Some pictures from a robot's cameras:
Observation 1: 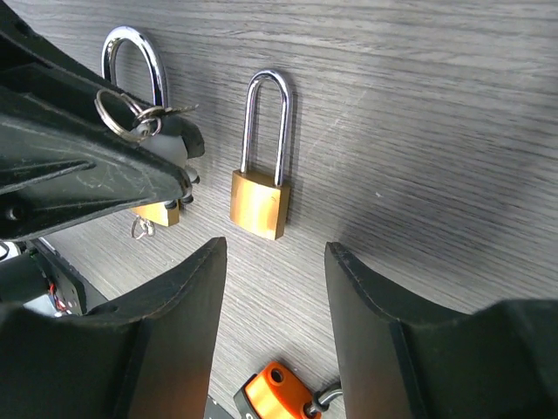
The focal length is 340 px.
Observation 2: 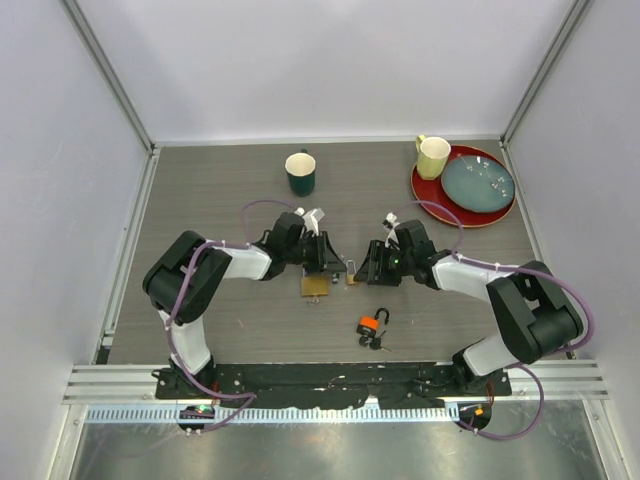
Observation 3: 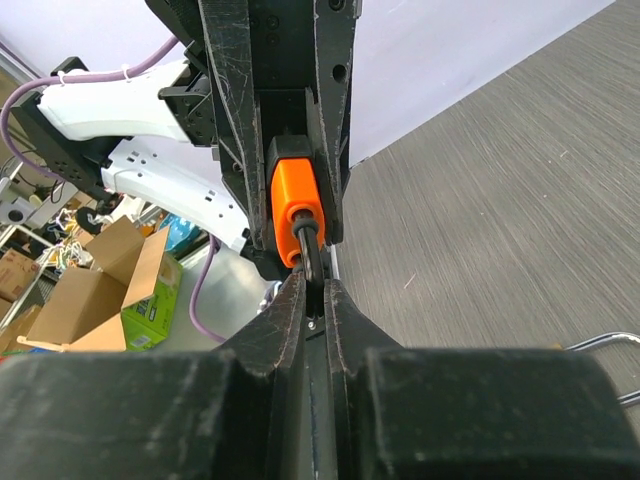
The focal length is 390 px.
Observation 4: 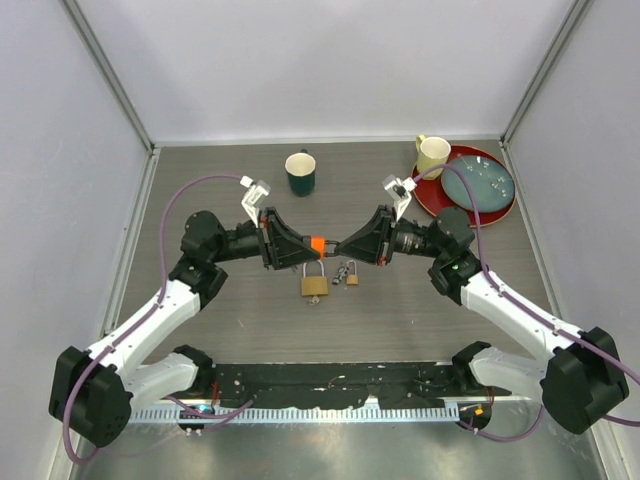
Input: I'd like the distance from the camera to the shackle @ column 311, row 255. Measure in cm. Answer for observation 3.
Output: 14.1
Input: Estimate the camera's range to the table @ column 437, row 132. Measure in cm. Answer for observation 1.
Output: 11.1
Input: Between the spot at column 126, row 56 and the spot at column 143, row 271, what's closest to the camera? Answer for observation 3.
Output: spot at column 126, row 56
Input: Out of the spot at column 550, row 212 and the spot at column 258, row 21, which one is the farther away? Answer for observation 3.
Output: spot at column 550, row 212
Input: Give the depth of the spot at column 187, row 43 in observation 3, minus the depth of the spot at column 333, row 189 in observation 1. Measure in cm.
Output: 14.0
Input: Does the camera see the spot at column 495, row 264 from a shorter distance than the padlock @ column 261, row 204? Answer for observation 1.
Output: yes
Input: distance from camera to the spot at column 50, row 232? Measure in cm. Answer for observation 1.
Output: 14.2
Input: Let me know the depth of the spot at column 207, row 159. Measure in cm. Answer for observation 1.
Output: 18.7
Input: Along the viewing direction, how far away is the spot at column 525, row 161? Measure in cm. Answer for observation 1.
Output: 9.9
